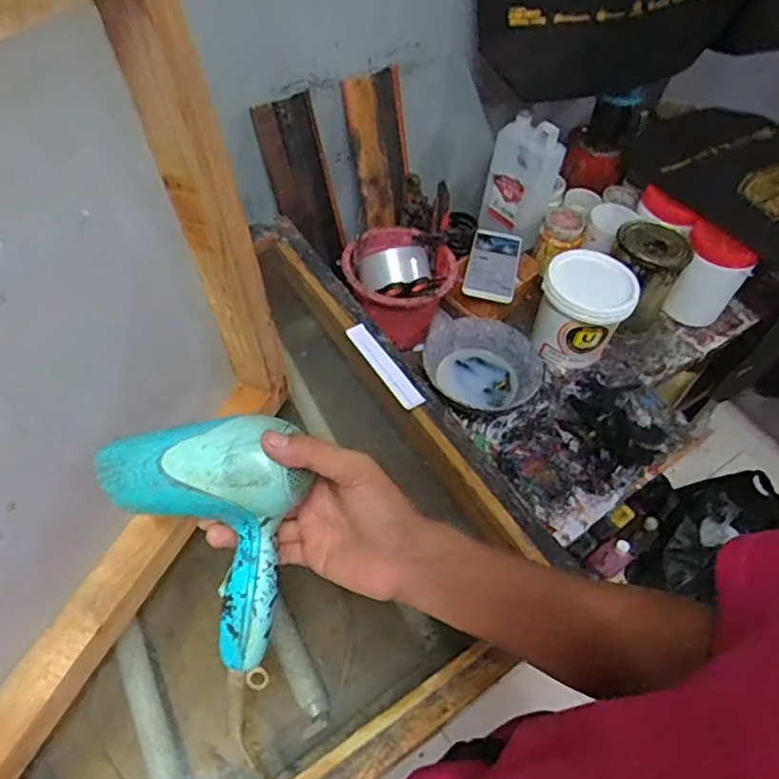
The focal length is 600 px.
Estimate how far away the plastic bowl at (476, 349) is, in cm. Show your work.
Endpoints: (422, 364), (543, 364)
Physical span ≈ 16.7 cm
Span in pixels = 543 - 422 = 121 px
Distance from the camera = focal length · physical span / span in pixels = 600 · 16.7 / 121 = 82.8 cm
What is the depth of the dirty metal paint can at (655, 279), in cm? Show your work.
Endpoints: (643, 219), (643, 332)
Physical span ≈ 17.1 cm
Span in pixels = 332 - 219 = 113 px
Distance from the camera = focal length · physical span / span in pixels = 600 · 17.1 / 113 = 90.8 cm
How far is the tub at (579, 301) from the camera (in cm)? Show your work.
Endpoints: (582, 248), (582, 368)
Physical span ≈ 17.2 cm
Span in pixels = 368 - 248 = 120 px
Distance from the camera = focal length · physical span / span in pixels = 600 · 17.2 / 120 = 86.0 cm
